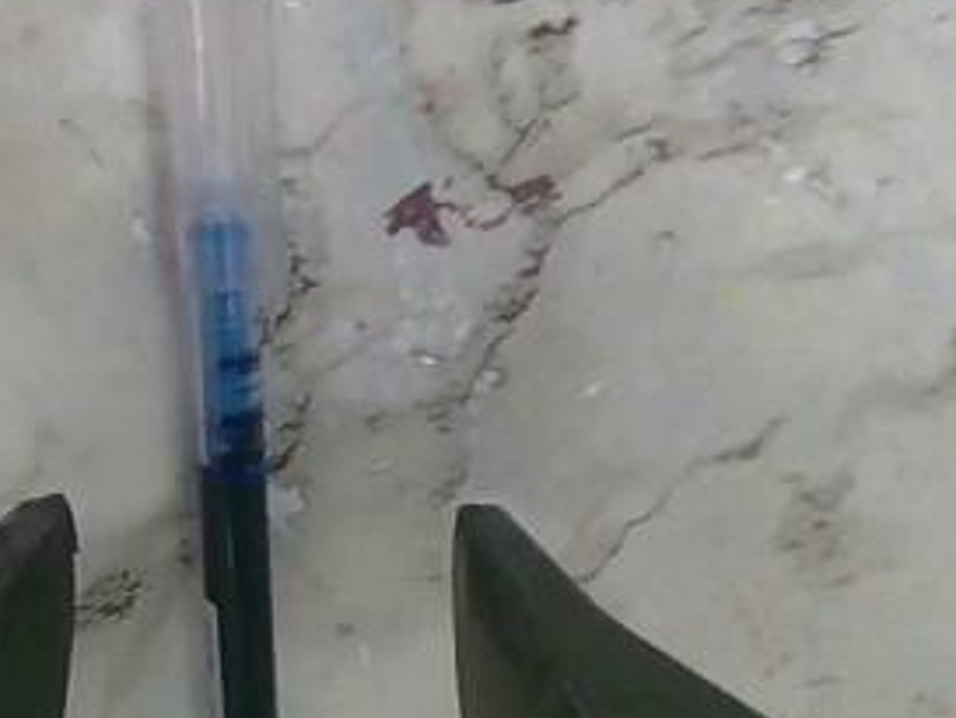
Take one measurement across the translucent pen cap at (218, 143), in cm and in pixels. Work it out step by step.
Physical size ≈ 1.5 cm
Endpoints: (166, 145), (274, 142)
Apparent size = sqrt((274 - 166)^2 + (145 - 142)^2) = 108 px
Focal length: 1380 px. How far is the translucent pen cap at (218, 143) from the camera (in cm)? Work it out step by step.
Depth = focal length * physical size / apparent size = 1380 * 1.5 / 108 = 19.2 cm
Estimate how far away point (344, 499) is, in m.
0.20
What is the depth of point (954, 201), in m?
0.21
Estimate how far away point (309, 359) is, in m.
0.20
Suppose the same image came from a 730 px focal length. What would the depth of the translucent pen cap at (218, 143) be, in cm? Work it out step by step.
Depth = focal length * physical size / apparent size = 730 * 1.5 / 108 = 10.1 cm
